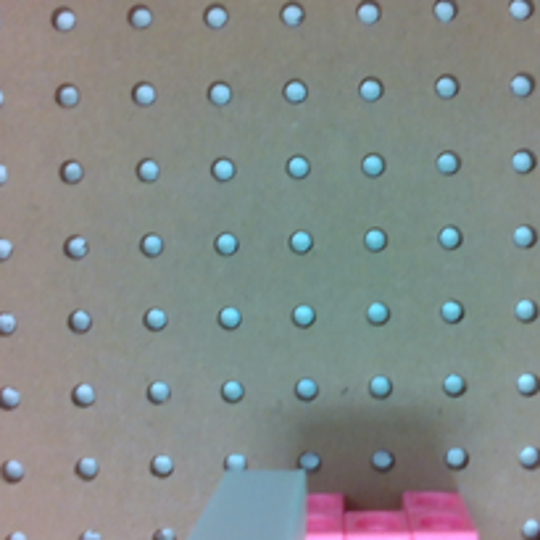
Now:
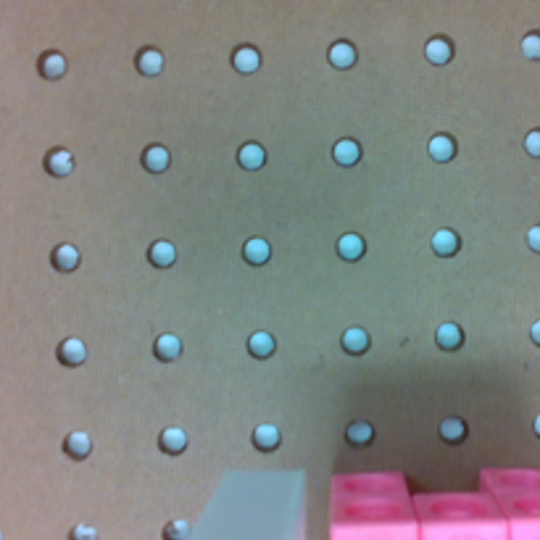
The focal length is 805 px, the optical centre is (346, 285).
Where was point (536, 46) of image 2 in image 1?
[448, 162]
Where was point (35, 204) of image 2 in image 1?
[57, 280]
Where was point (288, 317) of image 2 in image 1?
[253, 370]
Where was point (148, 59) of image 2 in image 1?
[147, 168]
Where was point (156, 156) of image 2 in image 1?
[152, 243]
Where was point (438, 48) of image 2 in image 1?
[372, 163]
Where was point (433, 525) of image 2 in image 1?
[355, 536]
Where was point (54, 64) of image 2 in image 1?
[72, 170]
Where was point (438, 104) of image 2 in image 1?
[372, 206]
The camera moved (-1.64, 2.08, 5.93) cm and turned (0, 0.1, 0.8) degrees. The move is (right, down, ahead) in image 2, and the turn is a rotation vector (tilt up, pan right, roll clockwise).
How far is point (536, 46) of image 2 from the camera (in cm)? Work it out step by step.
Match in image 1: (448, 162)
Lens distortion: small
Without the rotation = (448, 162) rotated by (0, -0.1, -0.8) degrees = (445, 161)
Disparity in y = 161 - 46 = 115 px
Pixels from centre = 161 - 285 = -124 px
Depth = (focal length * move down - pixels from centre * move ahead) / disparity = (805 * 2.08 - (-124) * 5.93) / 115 = (1674.4 - (-735.32)) / 115 = 2409.72 / 115 = 21.0 cm
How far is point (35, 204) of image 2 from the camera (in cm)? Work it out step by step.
Match in image 1: (57, 280)
Lens distortion: small
Without the rotation = (57, 280) rotated by (0, -0.1, -0.8) degrees = (55, 284)
Disparity in y = 284 - 204 = 80 px
Pixels from centre = 284 - 285 = -1 px
Depth = (focal length * move down - pixels from centre * move ahead) / disparity = (805 * 2.08 - (-1) * 5.93) / 80 = (1674.4 - (-5.93)) / 80 = 1680.33 / 80 = 21.0 cm
